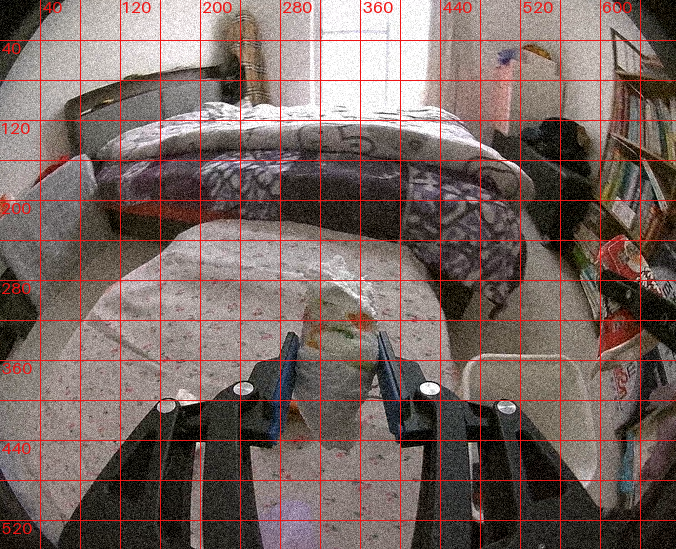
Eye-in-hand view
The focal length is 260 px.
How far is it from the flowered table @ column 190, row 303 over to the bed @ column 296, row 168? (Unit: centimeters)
37.3
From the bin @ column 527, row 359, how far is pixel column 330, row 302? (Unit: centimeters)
34.1
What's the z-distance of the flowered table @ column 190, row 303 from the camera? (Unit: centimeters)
35.9
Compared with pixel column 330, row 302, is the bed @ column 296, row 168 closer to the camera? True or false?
False.
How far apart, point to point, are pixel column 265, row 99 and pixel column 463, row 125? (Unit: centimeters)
203.2
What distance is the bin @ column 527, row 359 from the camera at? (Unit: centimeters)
28.4
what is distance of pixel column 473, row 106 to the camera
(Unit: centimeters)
170.4
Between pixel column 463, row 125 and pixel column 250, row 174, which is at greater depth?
pixel column 463, row 125
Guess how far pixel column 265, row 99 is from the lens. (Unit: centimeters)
219.9
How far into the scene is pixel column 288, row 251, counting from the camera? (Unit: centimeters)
44.2
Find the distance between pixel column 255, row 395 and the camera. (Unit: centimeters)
7.3
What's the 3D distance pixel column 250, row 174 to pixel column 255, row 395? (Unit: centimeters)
59.7
